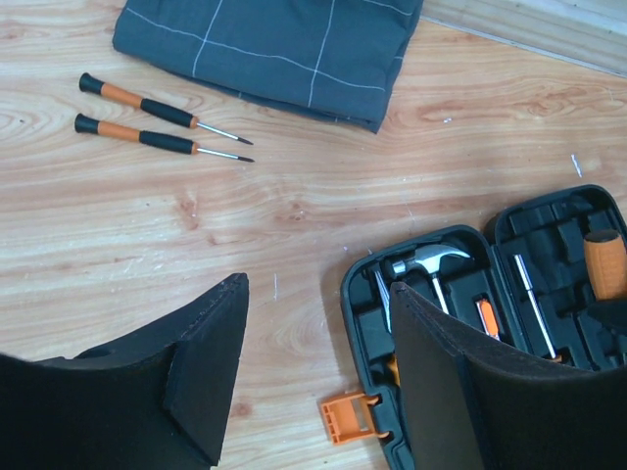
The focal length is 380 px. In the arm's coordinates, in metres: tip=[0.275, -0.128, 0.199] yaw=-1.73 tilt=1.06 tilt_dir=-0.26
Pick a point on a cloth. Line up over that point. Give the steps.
Cloth: at (274, 40)
Spot straight below the gripper: (278, 296)
Offset right in the picture ≈ -0.017 m
Offset up in the picture ≈ 0.217 m
Picture right, in the arm's axes = (cos(yaw), sin(yaw)) = (cos(-1.73), sin(-1.73)) = (-0.159, -0.987)
Picture up, in the arm's axes = (-sin(yaw), cos(yaw)) = (0.987, -0.159)
Move = offset right · picture right + offset up · picture up = -0.017 · (-0.159, -0.987) + 0.217 · (0.987, -0.159) = (0.217, -0.018) m
Target = tip + move = (0.275, -0.128) + (0.217, -0.018) = (0.492, -0.146) m
Length of the move = √(0.217² + (-0.018)²) = 0.218 m
Lined up already (within 0.02 m)? 0.218 ≥ 0.02, so no
